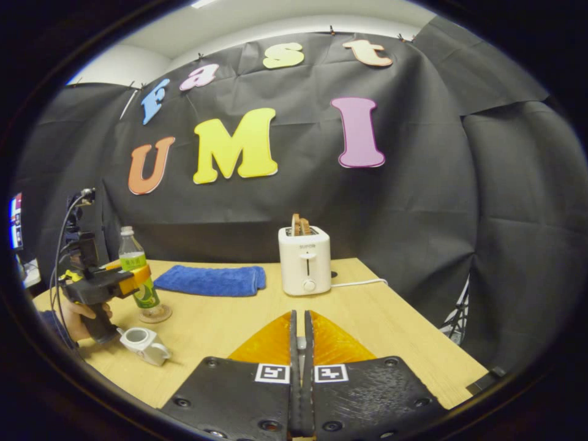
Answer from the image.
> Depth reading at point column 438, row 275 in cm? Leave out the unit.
57.4
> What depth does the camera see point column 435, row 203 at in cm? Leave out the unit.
56.7
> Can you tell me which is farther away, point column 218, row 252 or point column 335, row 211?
point column 218, row 252
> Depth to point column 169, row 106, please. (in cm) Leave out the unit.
73.6
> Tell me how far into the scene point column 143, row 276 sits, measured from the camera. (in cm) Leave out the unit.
30.8
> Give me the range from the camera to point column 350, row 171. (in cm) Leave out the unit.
63.1
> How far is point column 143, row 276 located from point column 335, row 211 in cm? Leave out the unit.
59.6
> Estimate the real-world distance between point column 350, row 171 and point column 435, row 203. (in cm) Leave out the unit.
32.0
